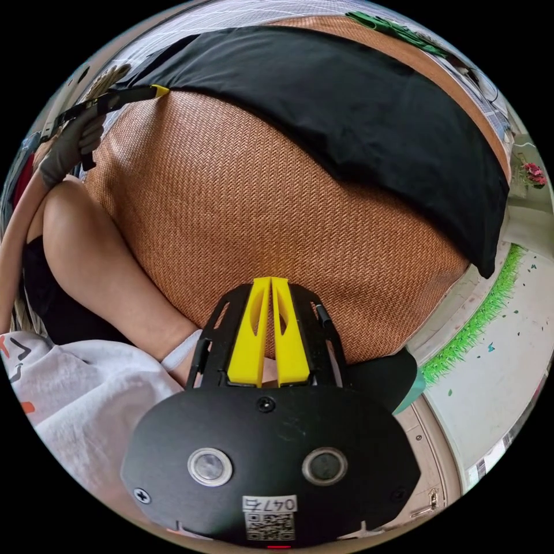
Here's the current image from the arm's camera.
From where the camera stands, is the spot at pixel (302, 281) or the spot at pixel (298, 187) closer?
the spot at pixel (298, 187)
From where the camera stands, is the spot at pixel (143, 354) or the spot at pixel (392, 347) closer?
the spot at pixel (143, 354)
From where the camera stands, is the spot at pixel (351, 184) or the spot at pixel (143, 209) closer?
the spot at pixel (351, 184)
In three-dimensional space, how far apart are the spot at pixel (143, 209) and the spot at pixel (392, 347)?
467 mm
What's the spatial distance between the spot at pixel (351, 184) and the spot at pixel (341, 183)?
12 mm
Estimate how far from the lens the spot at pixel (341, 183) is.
162 mm
